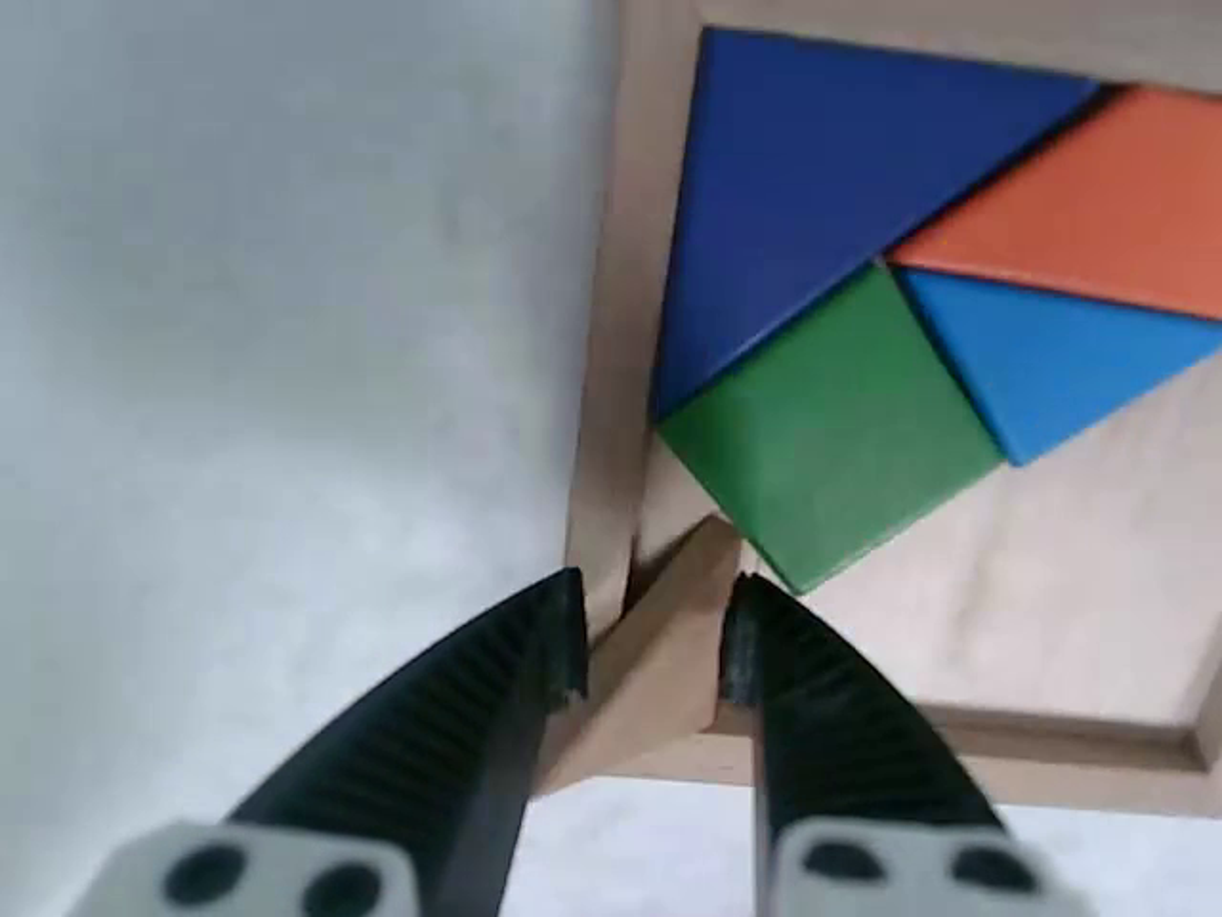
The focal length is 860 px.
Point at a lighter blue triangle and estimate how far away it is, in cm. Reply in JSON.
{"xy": [1049, 354], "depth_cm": 11.1}
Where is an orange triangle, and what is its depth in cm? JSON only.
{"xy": [1089, 191], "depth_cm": 10.6}
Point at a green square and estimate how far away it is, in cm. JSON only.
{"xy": [831, 430], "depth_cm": 11.4}
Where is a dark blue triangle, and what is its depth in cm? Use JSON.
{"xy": [823, 172], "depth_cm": 10.5}
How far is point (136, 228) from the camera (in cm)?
11.5
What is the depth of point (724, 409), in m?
0.11
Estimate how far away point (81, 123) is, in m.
0.11
